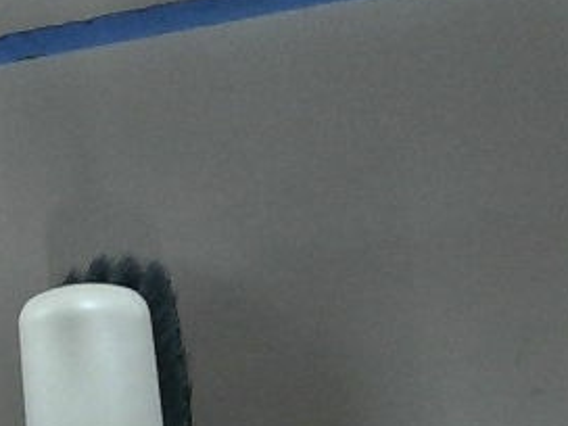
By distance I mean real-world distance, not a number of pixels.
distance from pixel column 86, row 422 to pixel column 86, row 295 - 1.4 inches
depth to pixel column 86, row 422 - 10.5 inches
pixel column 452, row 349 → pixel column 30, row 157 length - 6.0 inches
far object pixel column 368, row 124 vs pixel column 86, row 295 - pixel column 368, row 124
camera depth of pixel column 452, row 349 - 12.4 inches
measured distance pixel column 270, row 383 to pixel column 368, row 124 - 3.6 inches
